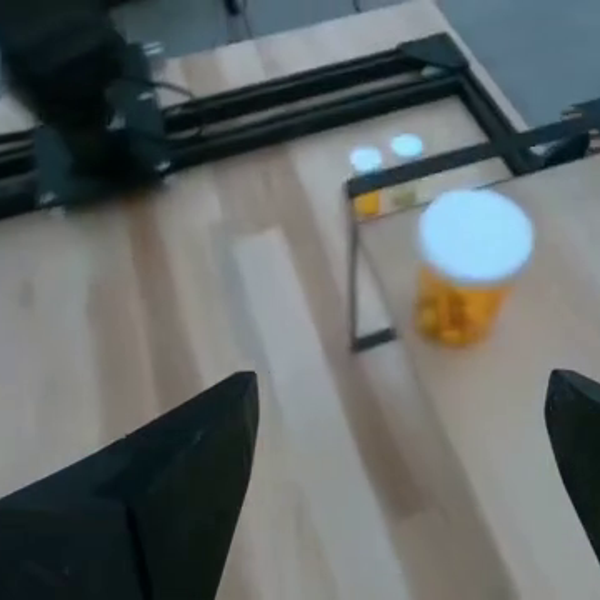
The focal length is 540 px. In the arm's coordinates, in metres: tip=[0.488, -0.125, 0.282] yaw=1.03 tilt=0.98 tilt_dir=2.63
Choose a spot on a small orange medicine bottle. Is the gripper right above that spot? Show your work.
Small orange medicine bottle: pixel (475, 227)
Spot straight below the gripper: (392, 591)
Offset right in the image ≈ 0.037 m
Offset up in the image ≈ 0.105 m
Image right, in the arm's axes = (cos(yaw), sin(yaw)) = (cos(1.03), sin(1.03)) = (0.515, 0.857)
Image up, in the arm's axes = (-sin(yaw), cos(yaw)) = (-0.857, 0.515)
Move = offset right * image right + offset up * image up = 0.037 * (0.515, 0.857) + 0.105 * (-0.857, 0.515) = (-0.071, 0.086) m
Goal = tip + move = (0.488, -0.125) + (-0.071, 0.086) = (0.417, -0.039) m
Length of the move = sqrt((-0.071)^2 + 0.086^2) = 0.112 m
Lined up (within 0.02 m)? 0.112 >= 0.02, so no
